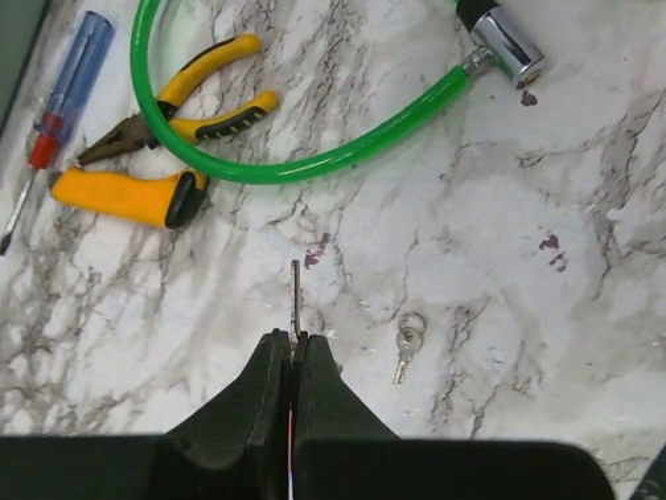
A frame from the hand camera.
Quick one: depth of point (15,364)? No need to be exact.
15 in
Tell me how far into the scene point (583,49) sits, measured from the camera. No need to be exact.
11 in
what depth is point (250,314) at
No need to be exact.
13 in
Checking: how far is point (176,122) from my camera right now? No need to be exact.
14 in
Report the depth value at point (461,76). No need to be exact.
11 in
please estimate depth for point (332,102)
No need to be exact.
13 in
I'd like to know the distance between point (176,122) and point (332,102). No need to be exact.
4 in
